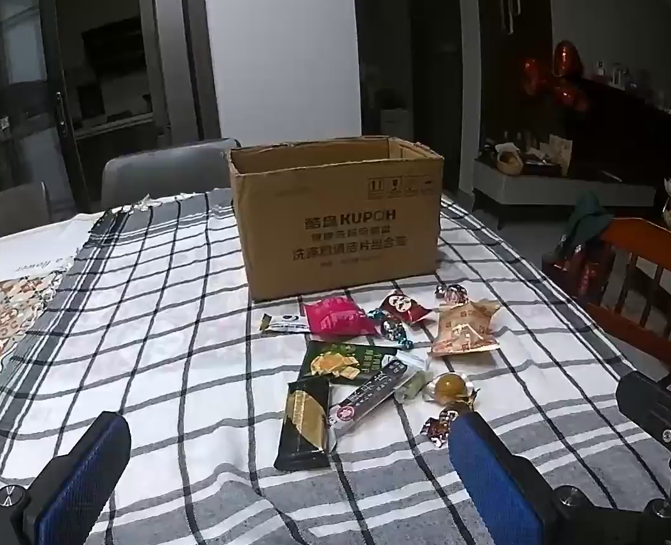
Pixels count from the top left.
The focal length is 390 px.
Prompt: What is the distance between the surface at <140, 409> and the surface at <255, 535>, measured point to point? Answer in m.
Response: 0.162

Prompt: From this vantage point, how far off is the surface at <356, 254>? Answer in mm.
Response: 439

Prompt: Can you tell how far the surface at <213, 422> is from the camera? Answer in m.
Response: 0.286

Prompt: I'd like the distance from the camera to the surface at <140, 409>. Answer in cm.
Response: 29.3

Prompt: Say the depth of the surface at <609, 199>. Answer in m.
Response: 2.506

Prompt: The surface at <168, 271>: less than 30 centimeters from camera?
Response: no

